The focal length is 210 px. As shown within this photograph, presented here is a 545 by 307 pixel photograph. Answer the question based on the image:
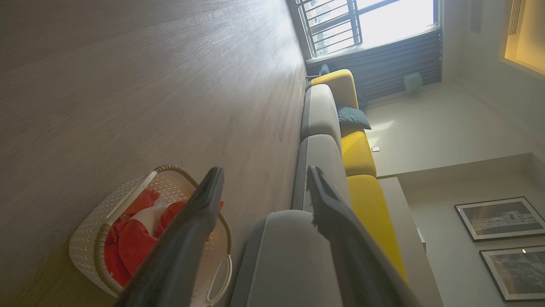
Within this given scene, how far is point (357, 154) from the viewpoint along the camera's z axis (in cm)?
226.4

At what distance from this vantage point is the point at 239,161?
946 millimetres

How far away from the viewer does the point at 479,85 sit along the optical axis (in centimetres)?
287.5

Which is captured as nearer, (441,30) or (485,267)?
(485,267)

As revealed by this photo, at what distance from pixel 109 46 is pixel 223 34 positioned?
0.67m

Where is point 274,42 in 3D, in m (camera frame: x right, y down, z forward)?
(0.036, -0.980, 1.943)

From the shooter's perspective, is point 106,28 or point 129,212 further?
point 106,28

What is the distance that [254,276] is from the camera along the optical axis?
658mm

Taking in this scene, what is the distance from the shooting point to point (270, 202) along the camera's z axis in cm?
114.6

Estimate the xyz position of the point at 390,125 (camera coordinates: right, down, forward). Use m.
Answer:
(1.728, -0.317, 2.962)

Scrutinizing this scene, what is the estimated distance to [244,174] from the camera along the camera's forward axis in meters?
0.96

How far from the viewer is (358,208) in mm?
1745

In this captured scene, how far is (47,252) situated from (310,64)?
12.091 ft

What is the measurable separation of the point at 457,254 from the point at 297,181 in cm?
159.8

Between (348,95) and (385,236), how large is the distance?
192.7cm

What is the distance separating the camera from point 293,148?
69.22 inches

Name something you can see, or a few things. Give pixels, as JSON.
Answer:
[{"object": "window", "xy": [382, 21]}]

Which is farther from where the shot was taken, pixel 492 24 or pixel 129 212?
pixel 492 24
